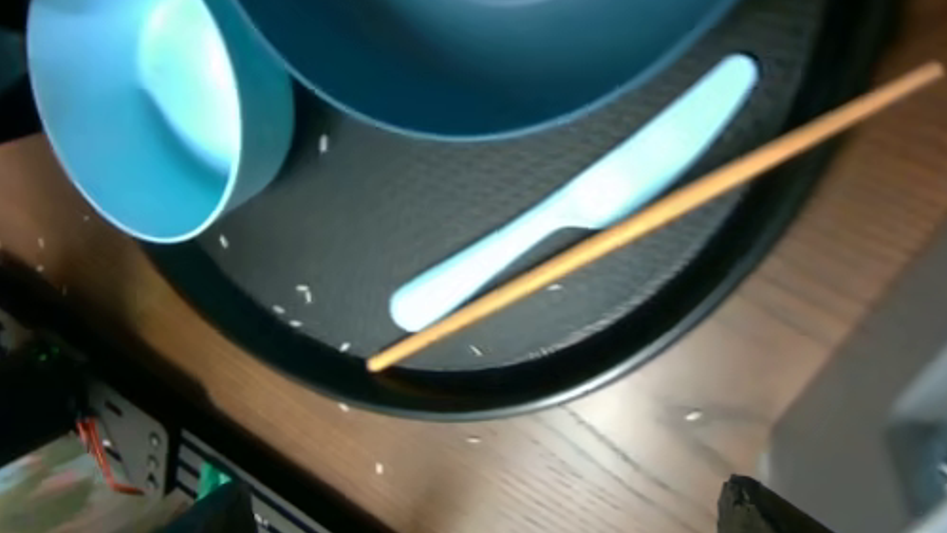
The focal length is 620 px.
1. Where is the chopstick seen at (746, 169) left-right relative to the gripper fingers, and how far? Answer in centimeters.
7.6 centimeters to the right
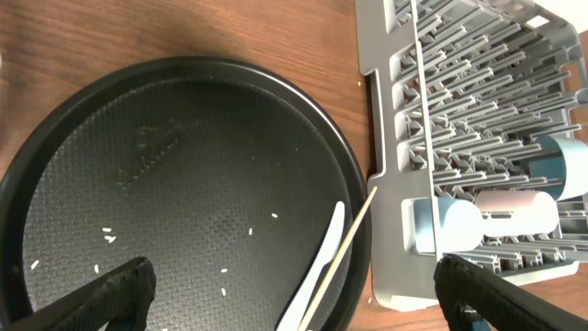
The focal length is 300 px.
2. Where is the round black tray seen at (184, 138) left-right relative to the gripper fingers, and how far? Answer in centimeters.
11.6 centimeters to the left
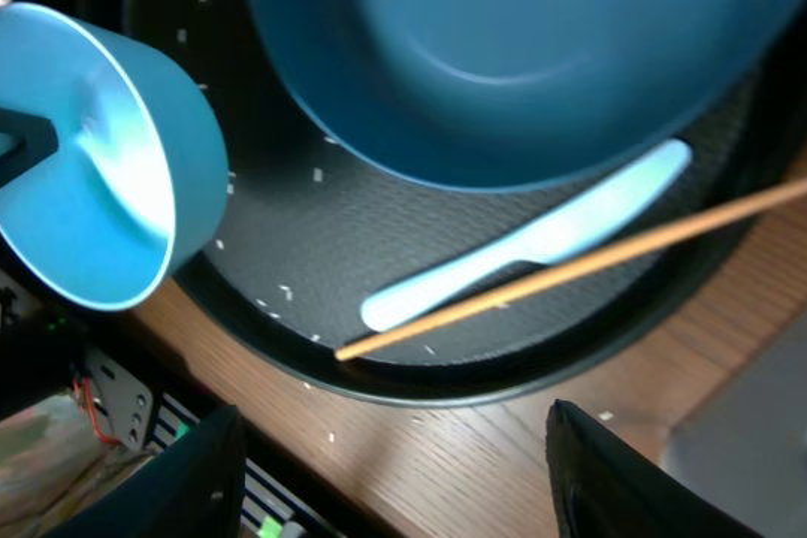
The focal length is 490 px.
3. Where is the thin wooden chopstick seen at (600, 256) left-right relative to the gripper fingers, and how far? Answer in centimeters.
8.3 centimeters to the right
